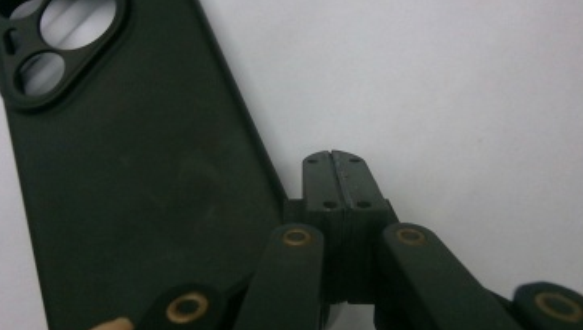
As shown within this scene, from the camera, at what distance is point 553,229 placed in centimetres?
10.7

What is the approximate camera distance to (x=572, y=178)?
111 mm

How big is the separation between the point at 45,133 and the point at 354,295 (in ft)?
0.336

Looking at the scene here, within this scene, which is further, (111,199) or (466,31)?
(466,31)

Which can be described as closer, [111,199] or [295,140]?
[111,199]

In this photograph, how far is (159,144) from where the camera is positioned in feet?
0.336

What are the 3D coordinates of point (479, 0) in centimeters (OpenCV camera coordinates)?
(7.4, -6.5, 13.2)

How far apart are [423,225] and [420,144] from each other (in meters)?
0.027

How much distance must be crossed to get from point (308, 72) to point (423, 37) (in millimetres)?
46

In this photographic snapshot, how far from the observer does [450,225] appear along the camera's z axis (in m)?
0.110

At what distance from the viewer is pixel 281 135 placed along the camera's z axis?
124 mm

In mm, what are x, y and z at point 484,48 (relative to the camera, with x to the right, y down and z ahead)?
(72, -43, 126)

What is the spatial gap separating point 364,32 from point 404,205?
68mm

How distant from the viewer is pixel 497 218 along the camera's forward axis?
110mm

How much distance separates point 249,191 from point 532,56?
11.4 cm

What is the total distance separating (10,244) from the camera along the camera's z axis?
0.115 metres

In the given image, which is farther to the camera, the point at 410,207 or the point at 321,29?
the point at 321,29

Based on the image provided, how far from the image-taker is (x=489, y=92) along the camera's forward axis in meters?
0.121

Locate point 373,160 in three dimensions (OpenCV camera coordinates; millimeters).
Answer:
(28, -1, 118)

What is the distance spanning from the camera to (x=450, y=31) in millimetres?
129

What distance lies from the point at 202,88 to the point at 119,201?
4.0 centimetres
